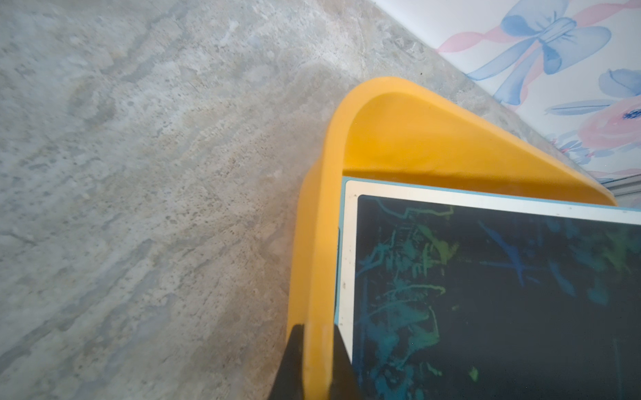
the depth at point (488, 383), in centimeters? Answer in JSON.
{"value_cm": 13.7}
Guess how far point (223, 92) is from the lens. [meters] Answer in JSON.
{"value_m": 0.144}
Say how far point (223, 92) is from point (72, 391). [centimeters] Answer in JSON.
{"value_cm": 15.0}
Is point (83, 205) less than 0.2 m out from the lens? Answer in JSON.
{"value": true}
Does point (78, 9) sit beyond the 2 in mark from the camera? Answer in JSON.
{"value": true}
